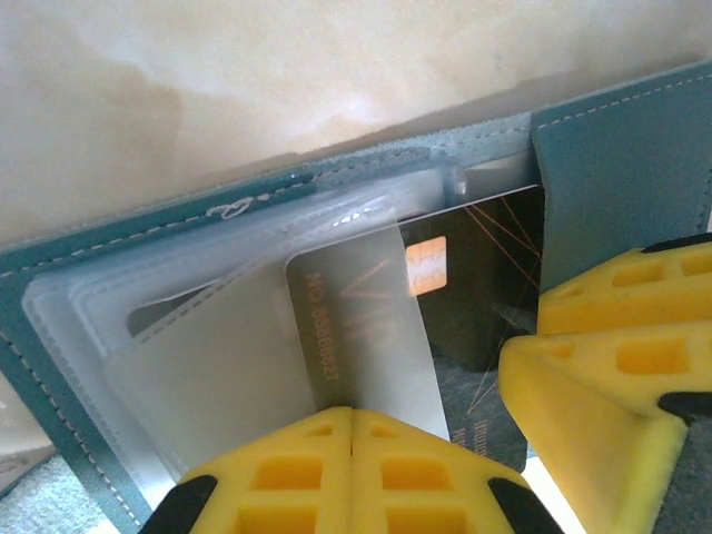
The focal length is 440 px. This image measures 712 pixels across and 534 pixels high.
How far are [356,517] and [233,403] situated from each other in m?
0.04

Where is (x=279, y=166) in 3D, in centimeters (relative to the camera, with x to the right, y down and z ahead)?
(-1.2, -1.8, 7.6)

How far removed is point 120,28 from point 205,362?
55 millimetres

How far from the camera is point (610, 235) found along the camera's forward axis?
0.332 feet

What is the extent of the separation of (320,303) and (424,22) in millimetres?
52

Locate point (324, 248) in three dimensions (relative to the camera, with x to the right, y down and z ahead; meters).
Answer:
(-0.004, -0.004, 0.079)

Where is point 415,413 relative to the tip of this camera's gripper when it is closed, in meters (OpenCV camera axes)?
(0.014, -0.002, 0.006)

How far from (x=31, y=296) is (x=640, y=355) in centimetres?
10.3

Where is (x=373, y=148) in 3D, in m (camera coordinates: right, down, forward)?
(0.004, -0.022, 0.080)

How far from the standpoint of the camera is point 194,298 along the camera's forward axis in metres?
0.08

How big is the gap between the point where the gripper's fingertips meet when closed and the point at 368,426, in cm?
1.4

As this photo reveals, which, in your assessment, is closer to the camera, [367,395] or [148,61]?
[148,61]

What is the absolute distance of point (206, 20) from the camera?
0.06 m

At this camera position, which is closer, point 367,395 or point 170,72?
point 170,72

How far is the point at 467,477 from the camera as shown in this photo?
0.07 meters

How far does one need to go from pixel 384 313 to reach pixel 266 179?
34 millimetres

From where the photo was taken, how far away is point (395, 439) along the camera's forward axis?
76mm

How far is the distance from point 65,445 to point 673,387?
105 mm

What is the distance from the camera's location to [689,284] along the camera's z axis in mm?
85

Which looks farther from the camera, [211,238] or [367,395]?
[367,395]

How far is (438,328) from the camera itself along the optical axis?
0.09 meters

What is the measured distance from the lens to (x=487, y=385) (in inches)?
4.10

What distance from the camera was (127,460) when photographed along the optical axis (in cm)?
8.7

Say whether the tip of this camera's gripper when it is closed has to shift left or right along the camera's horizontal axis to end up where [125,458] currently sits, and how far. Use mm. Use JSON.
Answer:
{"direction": "left", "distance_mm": 45}
